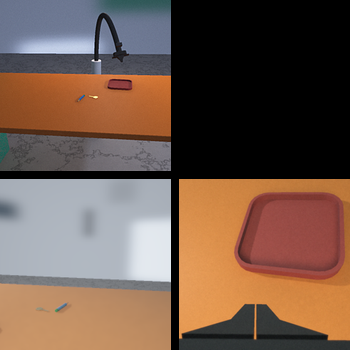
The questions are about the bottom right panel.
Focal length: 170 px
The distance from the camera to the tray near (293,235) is 0.274 metres.
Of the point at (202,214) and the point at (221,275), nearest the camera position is the point at (221,275).
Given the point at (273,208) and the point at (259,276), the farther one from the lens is the point at (273,208).
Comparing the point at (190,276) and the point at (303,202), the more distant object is the point at (303,202).
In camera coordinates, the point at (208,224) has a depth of 0.318 metres.
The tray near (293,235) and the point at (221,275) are 0.131 metres apart.
